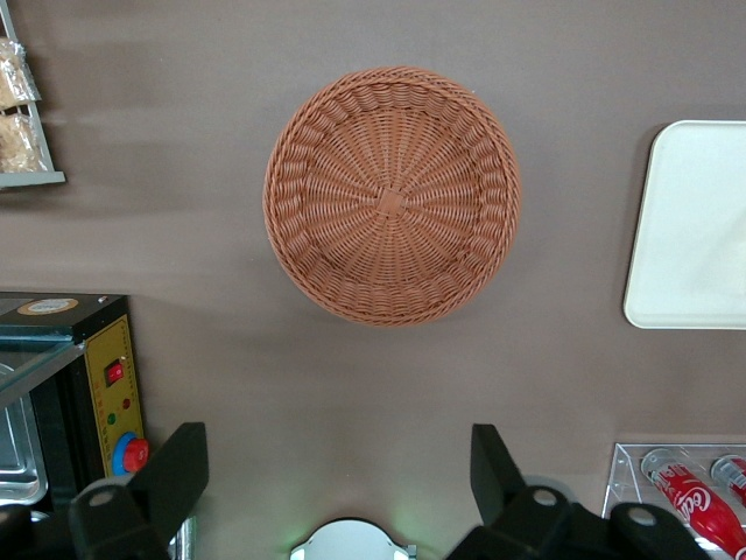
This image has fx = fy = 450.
the bare weave located at (x=393, y=194) left/right of gripper: Right.
TCP to the bare weave located at (x=393, y=194) along tool axis: 414 millimeters.
gripper line to the bare weave located at (x=393, y=194), vertical (wrist cam): 98 millimeters up.
